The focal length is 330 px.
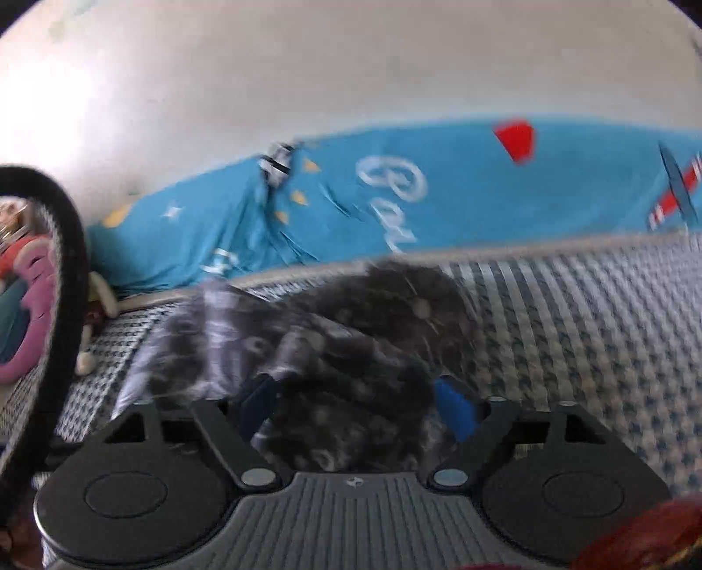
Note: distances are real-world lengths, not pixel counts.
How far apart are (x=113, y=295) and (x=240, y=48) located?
0.506m

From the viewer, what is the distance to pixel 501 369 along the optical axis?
273 millimetres

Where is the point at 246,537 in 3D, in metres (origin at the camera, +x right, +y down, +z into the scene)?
(-0.017, 0.037, 0.040)

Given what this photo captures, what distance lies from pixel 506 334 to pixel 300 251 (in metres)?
0.294

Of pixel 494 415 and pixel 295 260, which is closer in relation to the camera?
pixel 494 415

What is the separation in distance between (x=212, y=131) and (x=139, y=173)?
0.203m

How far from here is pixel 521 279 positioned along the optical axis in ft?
1.171

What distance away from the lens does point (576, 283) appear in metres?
0.325

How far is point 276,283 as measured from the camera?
0.461 m

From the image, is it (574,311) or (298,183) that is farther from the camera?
(298,183)

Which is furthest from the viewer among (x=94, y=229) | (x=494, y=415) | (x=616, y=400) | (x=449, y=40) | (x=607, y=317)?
(x=94, y=229)

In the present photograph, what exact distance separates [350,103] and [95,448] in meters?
0.490

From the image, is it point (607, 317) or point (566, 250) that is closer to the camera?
point (607, 317)

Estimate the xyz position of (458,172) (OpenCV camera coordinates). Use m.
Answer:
(0.131, -0.161, 0.374)

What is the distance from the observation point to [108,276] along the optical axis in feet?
1.793

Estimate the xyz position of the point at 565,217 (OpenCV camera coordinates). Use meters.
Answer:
(0.282, -0.112, 0.360)

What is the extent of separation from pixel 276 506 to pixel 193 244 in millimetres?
517

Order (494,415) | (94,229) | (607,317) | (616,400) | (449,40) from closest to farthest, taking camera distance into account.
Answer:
(494,415) < (616,400) < (607,317) < (449,40) < (94,229)

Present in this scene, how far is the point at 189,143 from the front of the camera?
1.563ft

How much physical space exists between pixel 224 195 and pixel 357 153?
207 millimetres

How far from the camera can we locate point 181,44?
1.178 ft

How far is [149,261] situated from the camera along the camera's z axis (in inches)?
20.26

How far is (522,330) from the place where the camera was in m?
0.299
